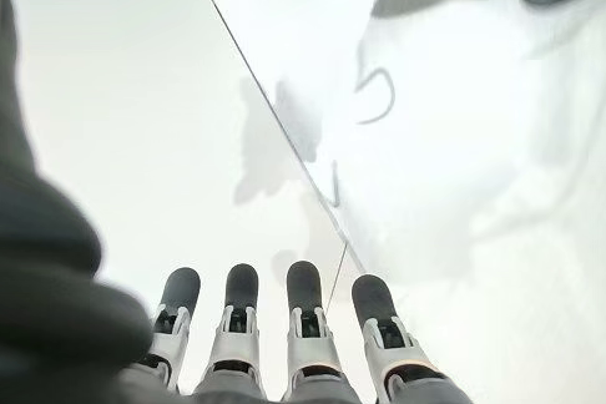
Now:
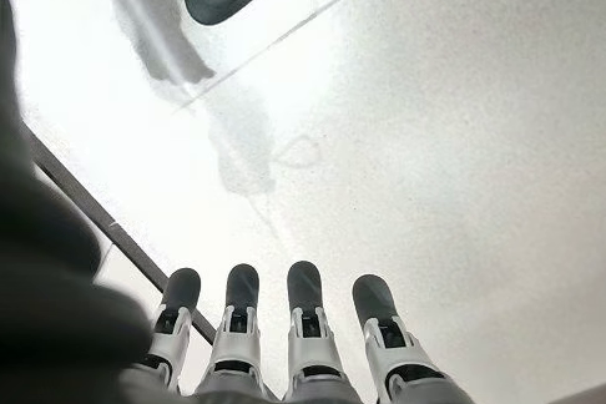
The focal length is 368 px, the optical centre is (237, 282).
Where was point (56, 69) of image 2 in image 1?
[323, 30]
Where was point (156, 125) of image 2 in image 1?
[426, 94]
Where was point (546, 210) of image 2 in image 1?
out of view
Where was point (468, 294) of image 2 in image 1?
out of view
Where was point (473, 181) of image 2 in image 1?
out of view
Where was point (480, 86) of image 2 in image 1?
out of view
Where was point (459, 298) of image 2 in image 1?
out of view
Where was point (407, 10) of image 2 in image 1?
out of view
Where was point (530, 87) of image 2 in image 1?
out of view
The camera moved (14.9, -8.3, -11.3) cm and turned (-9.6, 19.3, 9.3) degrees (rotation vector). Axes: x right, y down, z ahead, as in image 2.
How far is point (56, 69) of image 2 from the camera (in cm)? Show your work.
In image 1: (323, 30)
Lens distortion: small
Without the rotation = (323, 30) rotated by (9.6, -19.3, -9.3) degrees = (148, -74)
Parallax in y = -74 - 69 = -143 px
Pixels from centre = -74 - 282 = -356 px
Depth = (focal length * move down - pixels from centre * move ahead) / parallax = (368 * (-8.3) - (-356) * (-11.3)) / (-143) = (-3054.4 - 4022.8) / (-143) = -7077.2 / (-143) = 49.5 cm
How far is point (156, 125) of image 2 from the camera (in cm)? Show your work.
In image 1: (426, 94)
Lens distortion: small
Without the rotation = (426, 94) rotated by (9.6, -19.3, -9.3) degrees = (263, 12)
Parallax in y = 12 - 125 = -113 px
Pixels from centre = 12 - 282 = -270 px
Depth = (focal length * move down - pixels from centre * move ahead) / parallax = (368 * (-8.3) - (-270) * (-11.3)) / (-113) = (-3054.4 - 3051) / (-113) = -6105.4 / (-113) = 54.0 cm
